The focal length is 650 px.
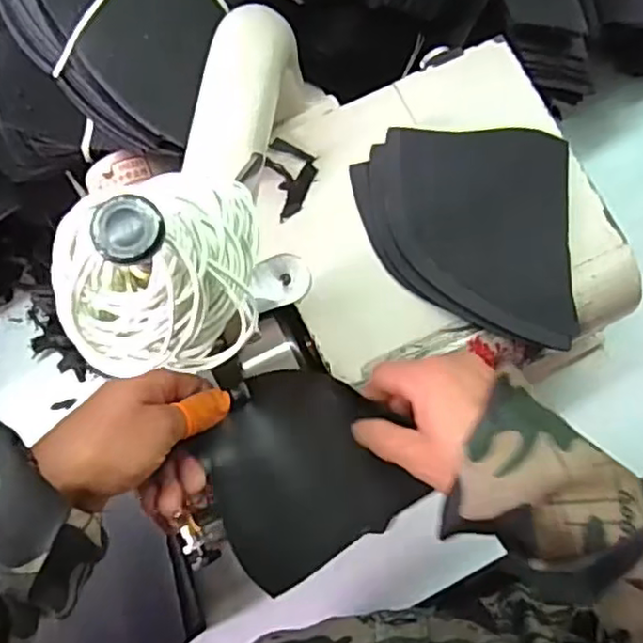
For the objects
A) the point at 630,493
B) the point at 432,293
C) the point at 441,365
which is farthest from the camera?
the point at 432,293

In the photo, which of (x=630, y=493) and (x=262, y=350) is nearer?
(x=630, y=493)

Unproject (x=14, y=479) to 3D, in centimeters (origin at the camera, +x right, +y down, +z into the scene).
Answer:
(-13.5, 7.0, 28.7)

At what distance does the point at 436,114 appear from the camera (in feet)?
1.482

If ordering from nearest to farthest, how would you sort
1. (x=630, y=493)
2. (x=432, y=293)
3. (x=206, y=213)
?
(x=206, y=213) → (x=630, y=493) → (x=432, y=293)

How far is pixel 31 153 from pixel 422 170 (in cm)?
26.9

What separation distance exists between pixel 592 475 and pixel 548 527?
1.30 inches

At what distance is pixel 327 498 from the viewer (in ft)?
1.272

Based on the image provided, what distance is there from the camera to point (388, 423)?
373 mm

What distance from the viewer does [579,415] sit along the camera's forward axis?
56.1 cm

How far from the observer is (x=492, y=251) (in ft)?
1.429

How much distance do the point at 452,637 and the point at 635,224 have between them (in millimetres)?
394

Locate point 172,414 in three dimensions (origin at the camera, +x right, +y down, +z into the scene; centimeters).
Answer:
(-8.1, 5.1, 35.6)

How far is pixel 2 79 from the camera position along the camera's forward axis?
40.5 cm

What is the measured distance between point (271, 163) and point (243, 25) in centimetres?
10.1

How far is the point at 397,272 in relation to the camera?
431 mm

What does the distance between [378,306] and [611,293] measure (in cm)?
16.0

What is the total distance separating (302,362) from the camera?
0.424m

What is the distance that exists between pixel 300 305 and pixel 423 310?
8.2 cm

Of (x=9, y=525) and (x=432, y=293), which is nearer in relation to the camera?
(x=9, y=525)

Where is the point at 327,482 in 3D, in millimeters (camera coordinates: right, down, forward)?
(4, 97, 390)

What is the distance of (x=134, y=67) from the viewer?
35.5 centimetres

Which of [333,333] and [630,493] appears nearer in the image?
[630,493]
